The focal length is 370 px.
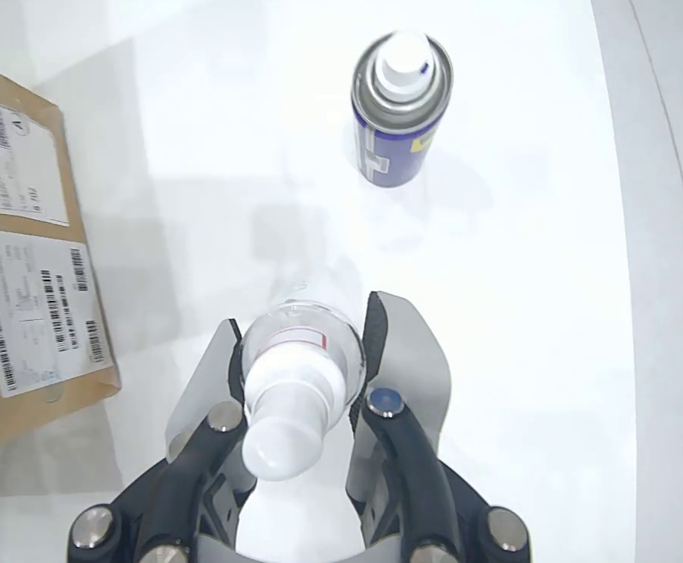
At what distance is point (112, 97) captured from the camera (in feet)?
0.894

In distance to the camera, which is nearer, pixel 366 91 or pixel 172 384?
pixel 366 91

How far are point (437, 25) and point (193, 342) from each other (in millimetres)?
283

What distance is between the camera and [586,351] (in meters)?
0.248

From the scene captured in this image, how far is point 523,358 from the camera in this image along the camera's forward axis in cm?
25.2

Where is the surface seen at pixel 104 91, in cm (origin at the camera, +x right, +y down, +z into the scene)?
(-18.4, -14.8, 27.3)

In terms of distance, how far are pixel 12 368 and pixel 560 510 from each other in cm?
36.8

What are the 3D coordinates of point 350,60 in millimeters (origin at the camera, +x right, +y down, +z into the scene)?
(5, -152, 255)

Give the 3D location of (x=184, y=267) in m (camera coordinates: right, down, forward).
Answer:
(-0.120, -0.010, 0.272)

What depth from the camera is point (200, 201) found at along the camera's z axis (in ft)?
0.882

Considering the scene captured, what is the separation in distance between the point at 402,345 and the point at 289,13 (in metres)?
0.264

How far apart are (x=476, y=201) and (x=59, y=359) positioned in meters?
0.300

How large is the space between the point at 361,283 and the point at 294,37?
18.0 cm

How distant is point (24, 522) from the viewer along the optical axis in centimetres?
29.5

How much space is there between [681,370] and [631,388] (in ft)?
2.336

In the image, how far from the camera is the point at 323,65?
0.257 m

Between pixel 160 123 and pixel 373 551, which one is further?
pixel 160 123

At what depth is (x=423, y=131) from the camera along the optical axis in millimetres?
167

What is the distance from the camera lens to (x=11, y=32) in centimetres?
27.9

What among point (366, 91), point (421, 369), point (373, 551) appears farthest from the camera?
point (366, 91)

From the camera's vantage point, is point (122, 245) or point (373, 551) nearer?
point (373, 551)

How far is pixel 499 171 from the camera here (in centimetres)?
24.9

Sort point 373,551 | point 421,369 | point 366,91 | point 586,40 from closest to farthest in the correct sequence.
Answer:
point 373,551 → point 421,369 → point 366,91 → point 586,40
